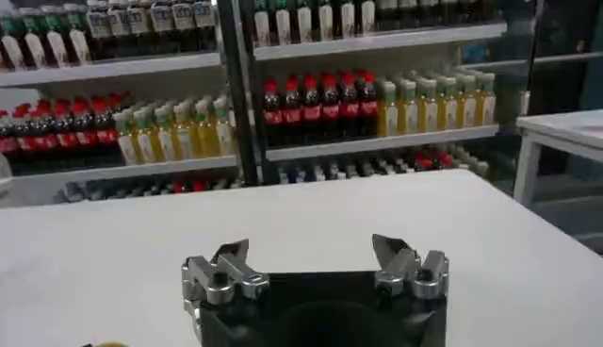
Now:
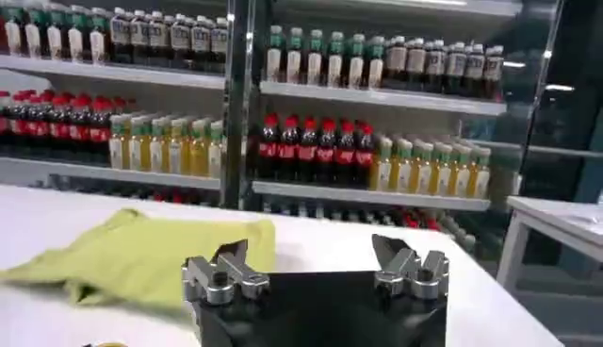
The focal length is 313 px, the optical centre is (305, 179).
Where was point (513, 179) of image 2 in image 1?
[521, 98]
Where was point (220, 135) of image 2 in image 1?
[224, 112]
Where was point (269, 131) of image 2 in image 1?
[272, 98]
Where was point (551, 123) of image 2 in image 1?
[547, 27]
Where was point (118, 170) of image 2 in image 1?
[133, 166]
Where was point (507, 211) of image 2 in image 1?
[517, 132]
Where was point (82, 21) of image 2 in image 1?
[57, 21]
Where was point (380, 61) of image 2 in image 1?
[370, 3]
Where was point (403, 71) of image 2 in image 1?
[396, 8]
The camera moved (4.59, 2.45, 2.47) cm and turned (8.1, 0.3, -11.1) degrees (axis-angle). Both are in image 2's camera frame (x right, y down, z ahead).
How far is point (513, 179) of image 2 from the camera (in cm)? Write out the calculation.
Match in image 1: (521, 98)
Lens distortion: small
Without the rotation = (521, 98) rotated by (-8.1, -0.3, 11.1) degrees = (522, 185)
Shift in x = 522 - 513 = 9 px, too small to triangulate
Estimated depth ~ 104.6 cm
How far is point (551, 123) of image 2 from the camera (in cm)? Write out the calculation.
Match in image 1: (547, 27)
Lens distortion: small
Without the rotation = (547, 27) rotated by (-8.1, -0.3, 11.1) degrees = (553, 124)
Shift in x = 553 - 551 = 2 px, too small to triangulate
Estimated depth ~ 187.7 cm
